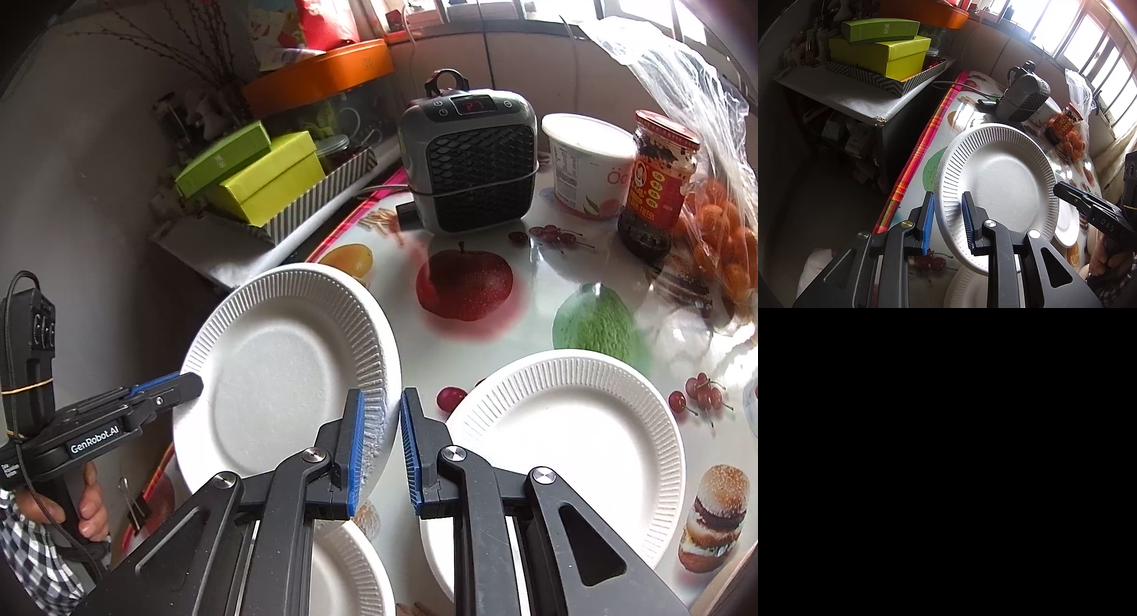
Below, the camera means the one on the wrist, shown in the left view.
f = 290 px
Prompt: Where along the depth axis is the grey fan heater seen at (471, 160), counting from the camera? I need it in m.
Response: 0.198 m, roughly.

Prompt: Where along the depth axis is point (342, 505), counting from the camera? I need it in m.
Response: 0.064 m, roughly.

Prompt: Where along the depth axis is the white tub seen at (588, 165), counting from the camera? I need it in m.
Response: 0.200 m, roughly.

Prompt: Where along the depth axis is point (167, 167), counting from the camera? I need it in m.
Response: 0.689 m, roughly.

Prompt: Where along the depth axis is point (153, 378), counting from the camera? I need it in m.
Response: 0.824 m, roughly.

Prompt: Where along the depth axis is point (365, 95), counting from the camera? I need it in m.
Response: 0.438 m, roughly.

